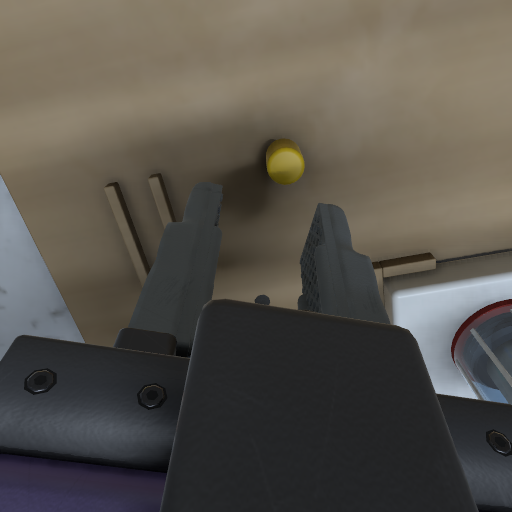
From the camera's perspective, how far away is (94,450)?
58 millimetres

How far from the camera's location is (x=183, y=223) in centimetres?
12.3

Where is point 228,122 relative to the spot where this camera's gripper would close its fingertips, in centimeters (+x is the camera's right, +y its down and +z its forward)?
(-1.7, -5.4, 4.5)

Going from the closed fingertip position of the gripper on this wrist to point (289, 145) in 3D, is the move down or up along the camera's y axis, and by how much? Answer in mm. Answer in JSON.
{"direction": "up", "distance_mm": 40}

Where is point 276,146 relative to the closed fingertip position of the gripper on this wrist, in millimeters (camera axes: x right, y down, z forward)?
(7, -40, 37)

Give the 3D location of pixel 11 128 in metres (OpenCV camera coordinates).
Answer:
(-0.123, -0.064, 0.204)

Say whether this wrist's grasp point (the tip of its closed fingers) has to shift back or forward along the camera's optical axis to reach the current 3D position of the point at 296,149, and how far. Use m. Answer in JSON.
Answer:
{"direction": "forward", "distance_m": 0.033}

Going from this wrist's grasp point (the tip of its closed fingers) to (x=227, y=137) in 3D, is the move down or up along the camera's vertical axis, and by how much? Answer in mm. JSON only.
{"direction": "up", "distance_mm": 48}

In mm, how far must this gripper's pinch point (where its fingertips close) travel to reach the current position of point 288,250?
80

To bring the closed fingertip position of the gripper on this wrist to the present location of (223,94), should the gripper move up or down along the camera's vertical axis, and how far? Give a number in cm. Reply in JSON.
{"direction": "up", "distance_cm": 6.6}

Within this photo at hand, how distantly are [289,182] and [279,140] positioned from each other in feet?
0.08

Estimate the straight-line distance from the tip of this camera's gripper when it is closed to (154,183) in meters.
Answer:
0.08

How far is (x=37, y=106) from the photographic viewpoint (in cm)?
20.0

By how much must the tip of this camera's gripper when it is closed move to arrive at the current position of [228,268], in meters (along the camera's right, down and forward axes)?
(-0.019, 0.020, 0.084)

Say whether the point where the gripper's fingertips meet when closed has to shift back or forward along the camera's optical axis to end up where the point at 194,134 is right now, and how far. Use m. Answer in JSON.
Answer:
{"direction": "forward", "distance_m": 0.048}

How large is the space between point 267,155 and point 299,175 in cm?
2.0

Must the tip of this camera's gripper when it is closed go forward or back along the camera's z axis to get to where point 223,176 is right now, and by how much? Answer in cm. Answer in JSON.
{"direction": "forward", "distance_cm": 5.8}

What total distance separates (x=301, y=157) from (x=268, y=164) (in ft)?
0.05

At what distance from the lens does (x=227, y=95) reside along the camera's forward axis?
7.75 inches

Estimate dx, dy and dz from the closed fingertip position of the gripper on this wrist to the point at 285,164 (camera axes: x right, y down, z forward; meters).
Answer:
(0.011, -0.030, 0.032)
